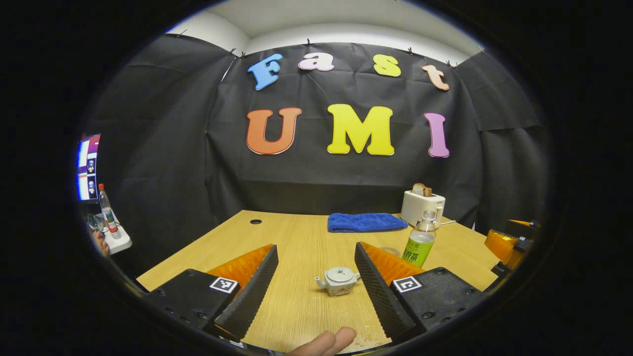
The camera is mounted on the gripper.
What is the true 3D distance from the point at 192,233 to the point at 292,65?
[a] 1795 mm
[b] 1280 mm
b
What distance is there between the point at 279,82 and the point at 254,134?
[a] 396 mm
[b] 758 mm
a
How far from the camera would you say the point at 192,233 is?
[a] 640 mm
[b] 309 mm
a
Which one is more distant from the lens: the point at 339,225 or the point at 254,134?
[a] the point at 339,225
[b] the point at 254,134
b
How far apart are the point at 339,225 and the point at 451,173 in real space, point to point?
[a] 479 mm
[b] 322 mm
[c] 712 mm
c
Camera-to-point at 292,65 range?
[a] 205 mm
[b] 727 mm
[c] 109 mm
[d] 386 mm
b
